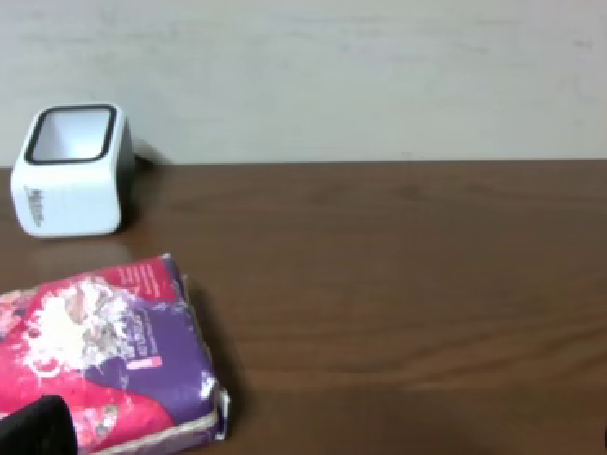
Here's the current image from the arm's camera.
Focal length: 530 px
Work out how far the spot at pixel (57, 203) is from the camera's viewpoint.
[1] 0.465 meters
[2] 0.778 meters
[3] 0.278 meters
1

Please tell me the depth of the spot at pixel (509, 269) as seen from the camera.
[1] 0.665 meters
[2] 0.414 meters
2

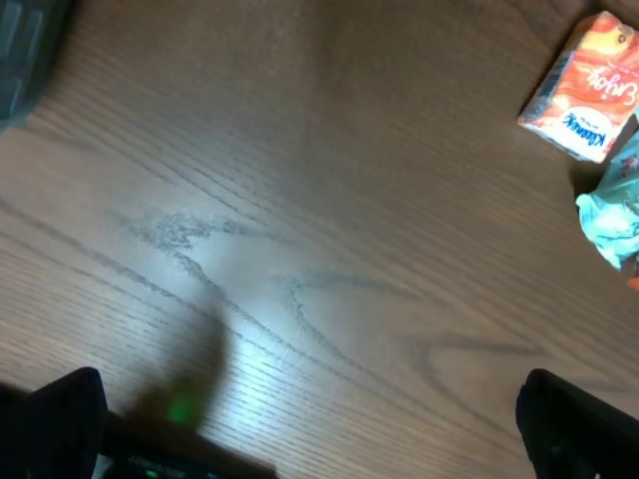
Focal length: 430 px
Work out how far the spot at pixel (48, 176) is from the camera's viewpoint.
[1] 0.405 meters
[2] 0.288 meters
2

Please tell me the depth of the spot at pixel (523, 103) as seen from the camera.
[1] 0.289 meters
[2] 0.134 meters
1

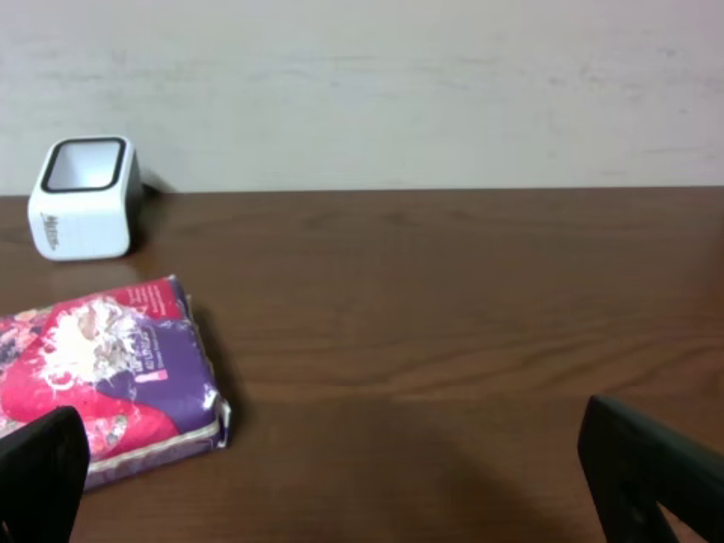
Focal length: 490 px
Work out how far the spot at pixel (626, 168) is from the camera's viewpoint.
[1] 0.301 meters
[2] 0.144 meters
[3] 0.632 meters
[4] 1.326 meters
3

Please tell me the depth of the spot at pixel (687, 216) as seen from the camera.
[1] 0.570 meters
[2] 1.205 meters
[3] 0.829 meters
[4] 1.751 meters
1

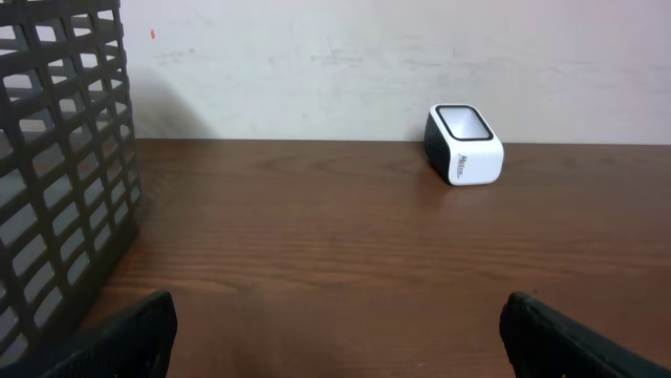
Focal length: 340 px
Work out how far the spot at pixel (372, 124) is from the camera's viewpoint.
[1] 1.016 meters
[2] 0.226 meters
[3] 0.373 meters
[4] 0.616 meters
4

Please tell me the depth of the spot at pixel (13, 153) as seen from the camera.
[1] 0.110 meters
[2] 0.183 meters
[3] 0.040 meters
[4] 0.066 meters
2

